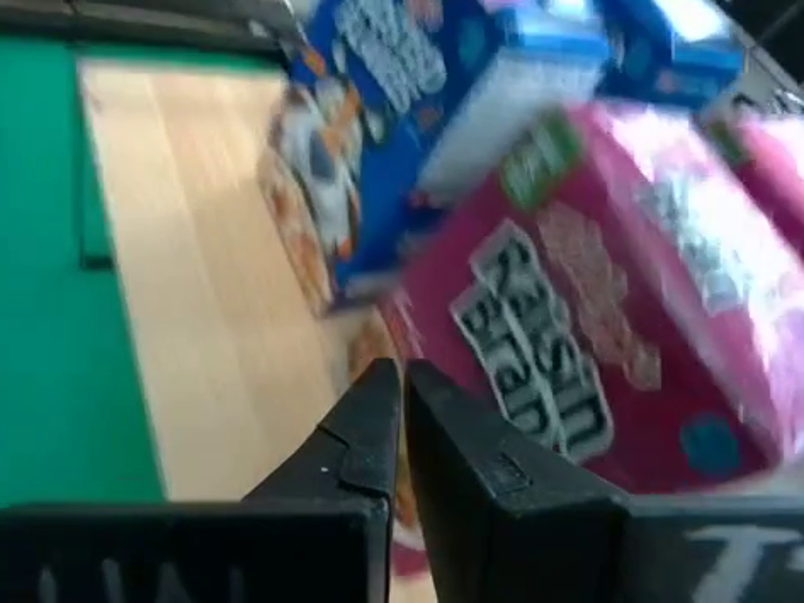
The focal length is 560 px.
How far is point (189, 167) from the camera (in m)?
0.220
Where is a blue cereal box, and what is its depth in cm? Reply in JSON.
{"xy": [427, 70], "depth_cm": 13.5}
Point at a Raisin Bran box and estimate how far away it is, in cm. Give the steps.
Pixel: (609, 298)
Endpoints: (470, 196), (764, 467)
Span in pixels = sqrt((764 - 470)^2 + (467 - 196)^2) = 400 px
True span: about 7.4 cm
Distance = focal length * true span / span in pixels = 560 * 7.4 / 400 = 10.4 cm
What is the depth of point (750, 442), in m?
0.083
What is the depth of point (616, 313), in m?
0.099
